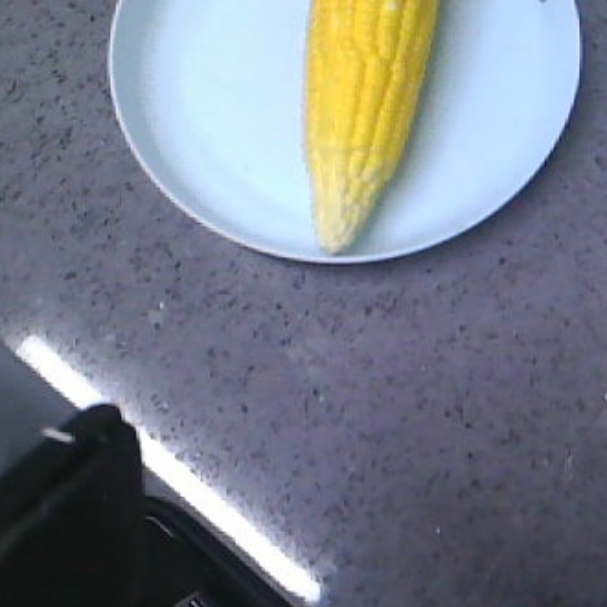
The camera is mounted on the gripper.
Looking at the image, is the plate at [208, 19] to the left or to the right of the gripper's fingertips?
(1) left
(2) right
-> 1
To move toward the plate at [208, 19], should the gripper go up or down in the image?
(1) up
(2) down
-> 1
